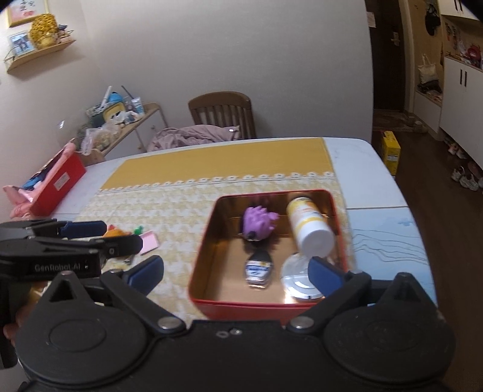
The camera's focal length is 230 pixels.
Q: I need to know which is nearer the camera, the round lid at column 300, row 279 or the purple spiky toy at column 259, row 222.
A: round lid
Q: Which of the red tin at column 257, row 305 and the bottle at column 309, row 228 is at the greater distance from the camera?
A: bottle
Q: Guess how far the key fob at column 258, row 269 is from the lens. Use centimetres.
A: 28.9
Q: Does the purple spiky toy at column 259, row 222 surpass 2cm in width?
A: yes
